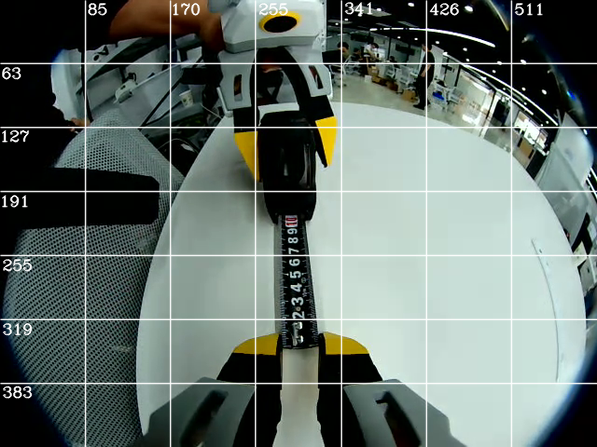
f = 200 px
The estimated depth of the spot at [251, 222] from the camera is 17.7 cm.
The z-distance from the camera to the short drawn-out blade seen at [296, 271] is 14.2 cm.
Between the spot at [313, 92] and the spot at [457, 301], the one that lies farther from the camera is the spot at [313, 92].
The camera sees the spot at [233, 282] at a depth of 14.5 cm.
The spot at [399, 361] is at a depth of 10.8 cm.
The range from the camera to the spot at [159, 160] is 21.9 cm.
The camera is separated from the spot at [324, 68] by 13.2 cm.
